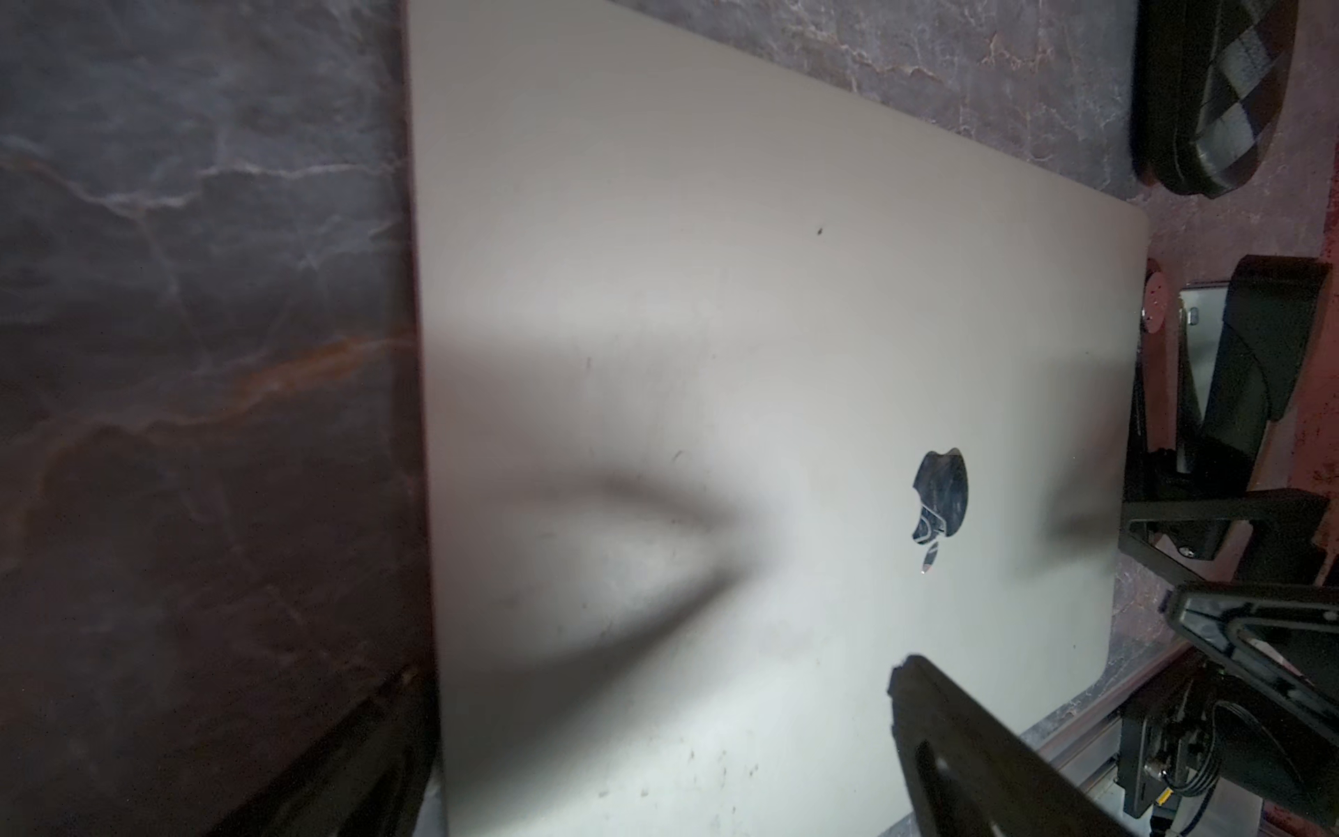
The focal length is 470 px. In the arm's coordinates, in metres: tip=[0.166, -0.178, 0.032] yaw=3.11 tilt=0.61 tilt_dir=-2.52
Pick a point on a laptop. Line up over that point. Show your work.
Laptop: at (783, 323)
Spot straight below the gripper: (636, 647)
Error right in the picture ~ 0.040 m
Error up in the picture ~ 0.068 m
Picture right, in the arm's axes = (cos(yaw), sin(yaw)) = (cos(3.11), sin(3.11)) = (-1.000, 0.032)
Picture up, in the arm's axes = (-sin(yaw), cos(yaw)) = (-0.032, -1.000)
Move = error right * picture right + error up * picture up = 0.040 * (-1.000, 0.032) + 0.068 * (-0.032, -1.000) = (-0.042, -0.067) m
Goal = tip + move = (0.166, -0.178) + (-0.042, -0.067) = (0.124, -0.245) m
Length of the move = sqrt((-0.042)**2 + (-0.067)**2) = 0.079 m
Lined up before moving (within 0.02 m)? 0.079 >= 0.02, so no
